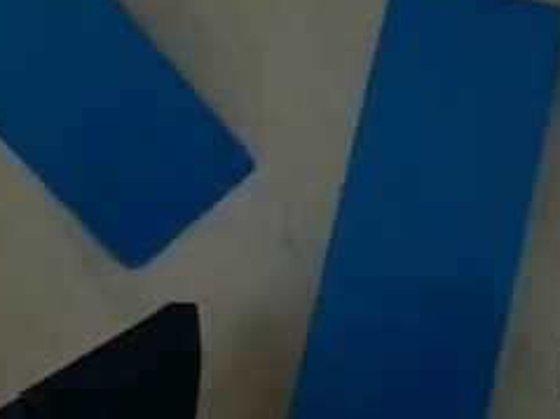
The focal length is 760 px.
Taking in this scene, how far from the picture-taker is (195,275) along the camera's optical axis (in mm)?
134

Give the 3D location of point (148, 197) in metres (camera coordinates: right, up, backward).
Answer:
(-0.022, 0.002, -0.130)

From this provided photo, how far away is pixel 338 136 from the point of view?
0.14 meters

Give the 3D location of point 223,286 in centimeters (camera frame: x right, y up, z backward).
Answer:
(-1.0, -1.3, -13.3)

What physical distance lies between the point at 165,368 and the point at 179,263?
4.7 centimetres

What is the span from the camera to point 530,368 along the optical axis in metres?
0.12

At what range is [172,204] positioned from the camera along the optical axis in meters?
0.13

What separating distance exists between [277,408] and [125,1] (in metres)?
0.08

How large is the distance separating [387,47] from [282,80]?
0.076ft

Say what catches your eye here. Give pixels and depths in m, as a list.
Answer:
- long blue block (422, 258): 0.116 m

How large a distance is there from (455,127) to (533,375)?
4.3 cm

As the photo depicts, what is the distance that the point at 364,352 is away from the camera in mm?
114

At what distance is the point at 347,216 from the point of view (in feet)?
0.39

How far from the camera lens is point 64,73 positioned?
0.407 ft

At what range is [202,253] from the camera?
0.440 feet
